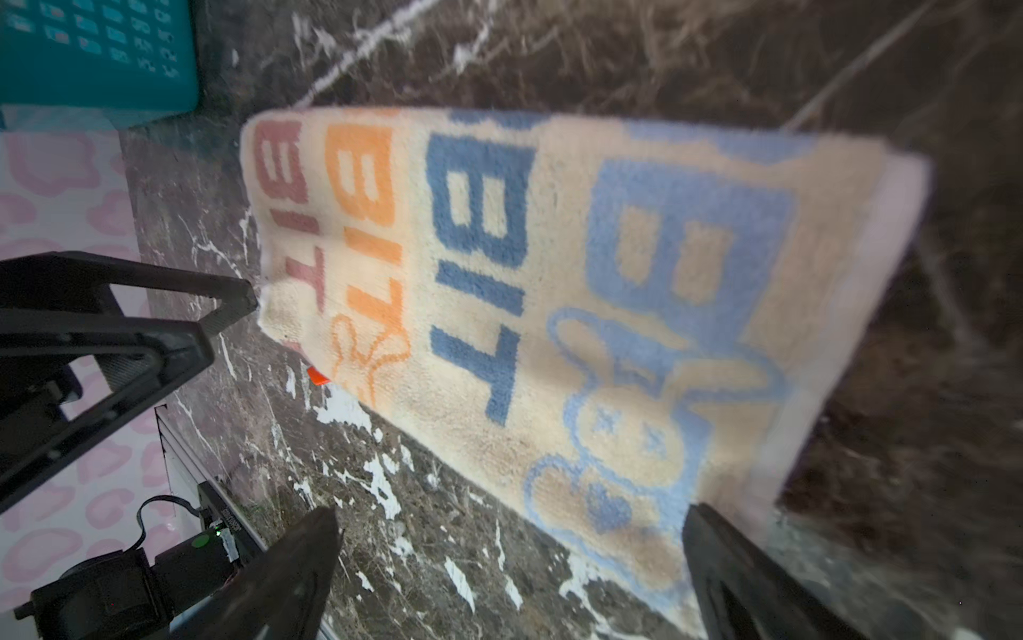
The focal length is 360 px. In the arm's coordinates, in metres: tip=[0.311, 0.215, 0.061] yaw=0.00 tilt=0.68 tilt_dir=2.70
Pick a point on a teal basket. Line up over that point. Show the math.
Teal basket: at (97, 61)
Going straight down, the gripper lands at: (565, 462)
Error right in the image ≈ -0.305 m
Error up in the image ≈ 0.175 m
Image right, in the arm's axes = (cos(yaw), sin(yaw)) = (cos(0.00), sin(0.00)) = (1.000, 0.000)
Image up, in the arm's axes = (-sin(yaw), cos(yaw)) = (0.000, 1.000)
Move = error right * image right + error up * image up = -0.305 * (1.000, 0.000) + 0.175 * (0.000, 1.000) = (-0.305, 0.175) m
Goal = tip + move = (0.311, 0.215) + (-0.305, 0.175) = (0.006, 0.390) m
Length of the move = sqrt((-0.305)^2 + 0.175^2) = 0.352 m
Already lined up (within 0.02 m)? 0.352 >= 0.02, so no
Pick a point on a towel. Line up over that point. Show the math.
Towel: at (591, 296)
Going straight down, the gripper lands at: (565, 462)
Error right in the image ≈ 0.008 m
Error up in the image ≈ 0.054 m
Image right, in the arm's axes = (cos(yaw), sin(yaw)) = (cos(0.00), sin(0.00)) = (1.000, 0.000)
Image up, in the arm's axes = (-sin(yaw), cos(yaw)) = (0.000, 1.000)
Move = error right * image right + error up * image up = 0.008 * (1.000, 0.000) + 0.054 * (0.000, 1.000) = (0.008, 0.054) m
Goal = tip + move = (0.311, 0.215) + (0.008, 0.054) = (0.319, 0.269) m
Length of the move = sqrt(0.008^2 + 0.054^2) = 0.055 m
Already lined up (within 0.02 m)? 0.055 >= 0.02, so no
